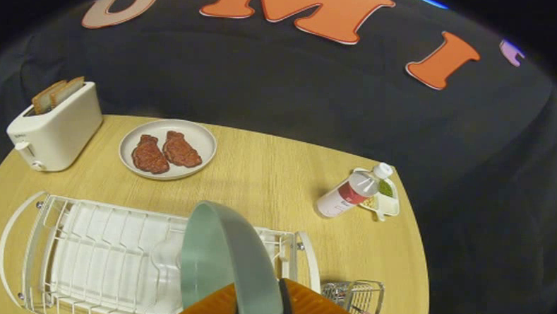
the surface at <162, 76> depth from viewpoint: 50.7 centimetres.
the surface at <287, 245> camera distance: 35.9 centimetres.
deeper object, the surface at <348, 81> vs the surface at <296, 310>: The surface at <348, 81>.
